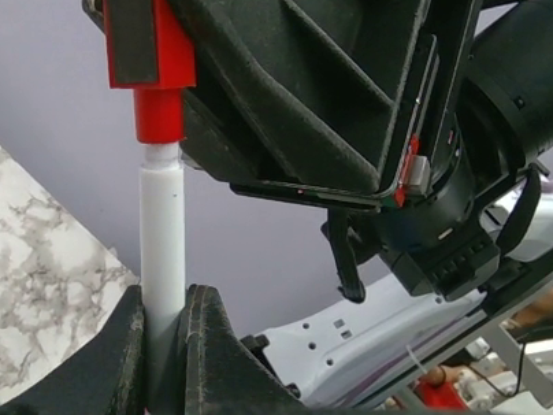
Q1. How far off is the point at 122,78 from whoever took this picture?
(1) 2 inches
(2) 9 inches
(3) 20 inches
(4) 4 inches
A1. (4)

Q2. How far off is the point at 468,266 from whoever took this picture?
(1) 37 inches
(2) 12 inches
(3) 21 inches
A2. (2)

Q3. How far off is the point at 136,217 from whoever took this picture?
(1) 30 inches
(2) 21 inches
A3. (1)

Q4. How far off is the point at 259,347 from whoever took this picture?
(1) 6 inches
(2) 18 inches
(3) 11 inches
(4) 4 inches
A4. (2)

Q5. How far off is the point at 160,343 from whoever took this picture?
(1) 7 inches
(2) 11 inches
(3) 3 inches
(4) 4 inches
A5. (4)

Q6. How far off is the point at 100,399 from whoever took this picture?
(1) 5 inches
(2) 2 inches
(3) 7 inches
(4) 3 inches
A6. (4)

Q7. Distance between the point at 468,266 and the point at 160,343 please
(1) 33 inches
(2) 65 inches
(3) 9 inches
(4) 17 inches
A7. (3)

